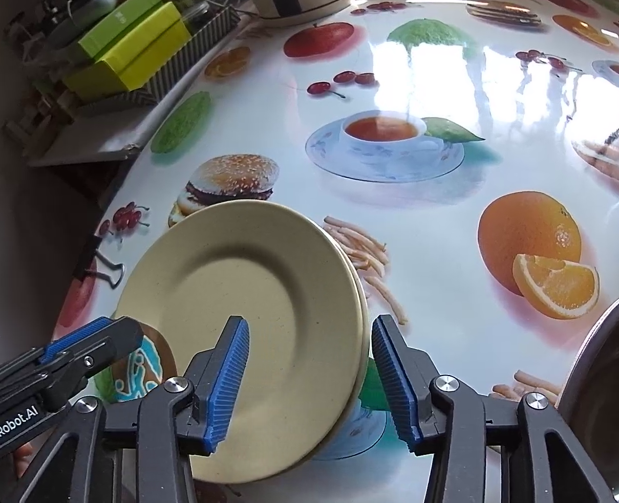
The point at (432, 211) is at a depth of 16.7 cm.
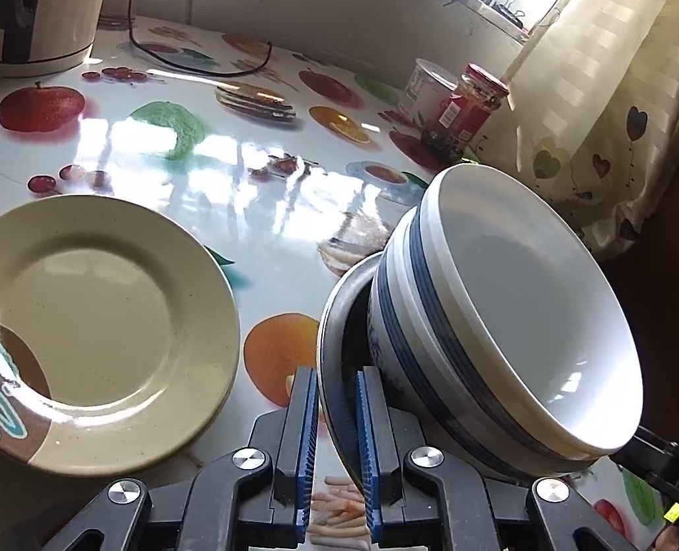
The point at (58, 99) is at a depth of 26.9 cm.
